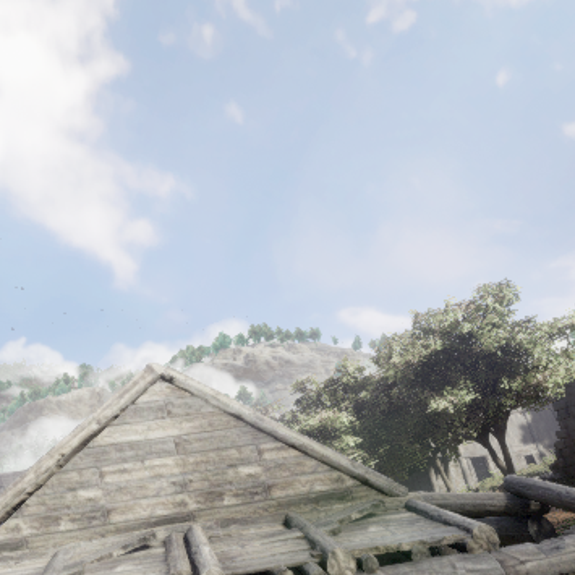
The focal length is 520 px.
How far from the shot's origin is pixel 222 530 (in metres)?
8.74

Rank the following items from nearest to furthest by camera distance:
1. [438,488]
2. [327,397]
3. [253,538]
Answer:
[253,538]
[327,397]
[438,488]

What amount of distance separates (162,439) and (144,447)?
14.4 inches

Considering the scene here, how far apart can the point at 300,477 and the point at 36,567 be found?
4883 mm

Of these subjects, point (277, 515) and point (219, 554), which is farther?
point (277, 515)

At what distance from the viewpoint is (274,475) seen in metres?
9.51

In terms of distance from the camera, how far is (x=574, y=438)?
24.8 metres

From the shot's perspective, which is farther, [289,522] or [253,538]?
[289,522]

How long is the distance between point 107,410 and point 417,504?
19.4 feet

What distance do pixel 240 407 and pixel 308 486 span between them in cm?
195

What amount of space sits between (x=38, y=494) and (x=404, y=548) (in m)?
6.24

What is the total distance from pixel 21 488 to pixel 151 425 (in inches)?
101

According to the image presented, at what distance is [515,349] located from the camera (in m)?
21.4

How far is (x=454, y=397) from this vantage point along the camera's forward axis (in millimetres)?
19998

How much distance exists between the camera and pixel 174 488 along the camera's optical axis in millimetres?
9012

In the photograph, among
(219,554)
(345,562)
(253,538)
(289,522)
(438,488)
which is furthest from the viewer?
(438,488)

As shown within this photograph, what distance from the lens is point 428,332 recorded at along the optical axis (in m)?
24.0

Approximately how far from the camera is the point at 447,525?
27.4 ft

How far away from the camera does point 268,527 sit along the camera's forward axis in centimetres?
890

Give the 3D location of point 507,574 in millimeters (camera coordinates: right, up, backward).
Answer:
(3026, -4094, -7414)

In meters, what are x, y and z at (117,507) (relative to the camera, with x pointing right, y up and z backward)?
(-3.10, -4.07, -8.66)

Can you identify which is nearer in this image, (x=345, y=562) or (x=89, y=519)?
(x=345, y=562)

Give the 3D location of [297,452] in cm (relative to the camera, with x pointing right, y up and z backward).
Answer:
(14, -326, -977)
